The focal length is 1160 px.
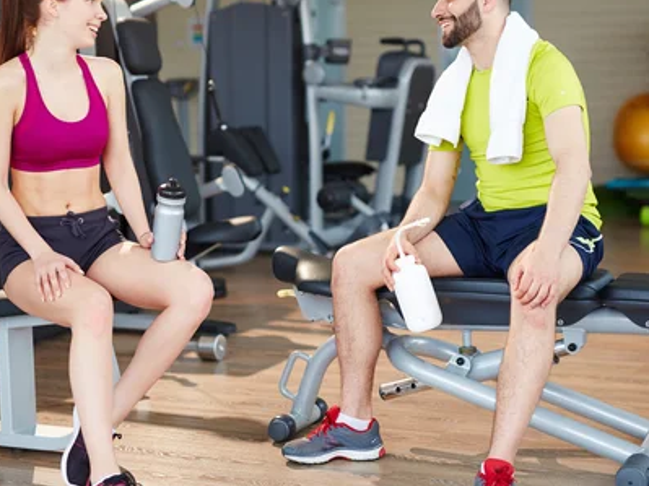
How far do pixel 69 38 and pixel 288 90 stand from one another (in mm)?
3751

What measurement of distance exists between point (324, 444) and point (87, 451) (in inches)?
21.7

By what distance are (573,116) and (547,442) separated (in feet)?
2.78

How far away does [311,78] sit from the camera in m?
5.88

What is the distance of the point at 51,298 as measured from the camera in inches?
89.0

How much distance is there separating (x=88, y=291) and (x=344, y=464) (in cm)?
72

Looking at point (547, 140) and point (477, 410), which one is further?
point (477, 410)

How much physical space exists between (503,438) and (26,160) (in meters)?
1.10

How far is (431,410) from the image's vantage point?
3060mm

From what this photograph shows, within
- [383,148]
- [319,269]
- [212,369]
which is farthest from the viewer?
[383,148]

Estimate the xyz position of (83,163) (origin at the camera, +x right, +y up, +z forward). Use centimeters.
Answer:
(-50, 16, 240)

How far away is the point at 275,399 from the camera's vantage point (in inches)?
126

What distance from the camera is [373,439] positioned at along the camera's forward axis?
8.58ft

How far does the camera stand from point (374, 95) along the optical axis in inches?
237

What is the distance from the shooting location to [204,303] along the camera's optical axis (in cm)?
237

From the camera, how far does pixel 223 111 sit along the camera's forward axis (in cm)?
618

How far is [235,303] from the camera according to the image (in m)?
4.80

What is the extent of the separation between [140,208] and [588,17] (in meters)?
7.45

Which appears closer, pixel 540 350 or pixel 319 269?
pixel 540 350

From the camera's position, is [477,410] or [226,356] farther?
[226,356]

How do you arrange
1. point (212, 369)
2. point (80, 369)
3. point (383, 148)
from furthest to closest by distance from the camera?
1. point (383, 148)
2. point (212, 369)
3. point (80, 369)

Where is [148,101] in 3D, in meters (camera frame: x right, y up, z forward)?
(-0.60, 0.48, 3.96)

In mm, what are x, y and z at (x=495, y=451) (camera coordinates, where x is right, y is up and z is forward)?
(328, -399, 2246)
